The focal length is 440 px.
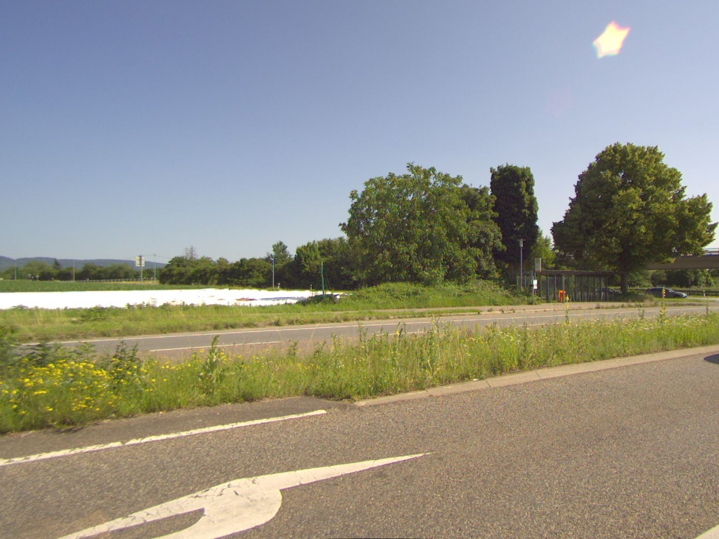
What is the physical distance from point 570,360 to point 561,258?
74.6 meters

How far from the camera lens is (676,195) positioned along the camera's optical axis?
38981 mm

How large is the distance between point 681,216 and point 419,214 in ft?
73.2

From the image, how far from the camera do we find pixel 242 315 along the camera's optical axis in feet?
56.1

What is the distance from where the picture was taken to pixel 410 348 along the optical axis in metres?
7.17

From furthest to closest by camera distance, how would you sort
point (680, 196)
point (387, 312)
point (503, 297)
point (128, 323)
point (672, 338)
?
point (680, 196) > point (503, 297) > point (387, 312) > point (128, 323) > point (672, 338)

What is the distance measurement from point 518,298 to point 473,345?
2637 cm

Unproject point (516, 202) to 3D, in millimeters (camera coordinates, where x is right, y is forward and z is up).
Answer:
(16763, 46526, 6849)

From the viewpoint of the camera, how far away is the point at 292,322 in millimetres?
17068

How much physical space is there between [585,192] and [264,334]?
3719 cm

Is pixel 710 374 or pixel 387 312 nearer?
pixel 710 374

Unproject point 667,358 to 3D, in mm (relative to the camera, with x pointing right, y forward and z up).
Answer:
(5411, 7533, -1505)

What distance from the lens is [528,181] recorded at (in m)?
42.7

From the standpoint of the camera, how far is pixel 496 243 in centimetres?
3878

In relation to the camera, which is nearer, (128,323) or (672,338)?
(672,338)

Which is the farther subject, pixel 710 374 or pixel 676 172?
pixel 676 172

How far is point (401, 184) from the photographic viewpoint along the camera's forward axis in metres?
35.2

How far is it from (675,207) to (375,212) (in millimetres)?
26622

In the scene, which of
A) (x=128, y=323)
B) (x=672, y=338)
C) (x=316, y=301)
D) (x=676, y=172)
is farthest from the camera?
(x=676, y=172)

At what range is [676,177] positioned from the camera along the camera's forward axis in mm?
39679

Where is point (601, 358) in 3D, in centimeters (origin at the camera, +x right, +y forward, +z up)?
(406, 722, -143)

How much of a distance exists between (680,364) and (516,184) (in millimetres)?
36661

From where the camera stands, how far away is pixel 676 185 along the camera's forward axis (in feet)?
133
